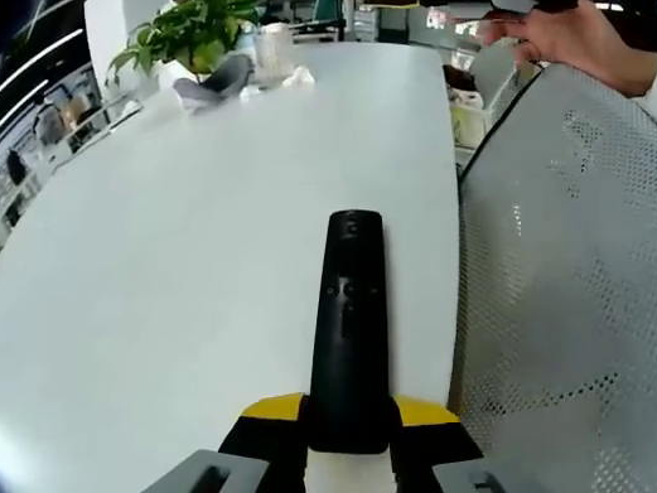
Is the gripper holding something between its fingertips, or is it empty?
The gripper has a black object between its fingertips.
Taking the spot at (175, 343) as the reference, how far behind it is the spot at (156, 119) in depth? A rough figure will do. Say it as you would aloud.
thirty-five centimetres
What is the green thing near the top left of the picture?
A leafy plant
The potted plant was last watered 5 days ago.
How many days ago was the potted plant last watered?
The potted plant was last watered 5 days ago.
Farther one, the spot at (213, 376) or the spot at (308, 38)?
the spot at (308, 38)
Which object, the smooth white table @ (164, 267) or the spot at (406, 97), has more distance to the camera?
the spot at (406, 97)
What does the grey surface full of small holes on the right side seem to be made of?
Mesh fabric
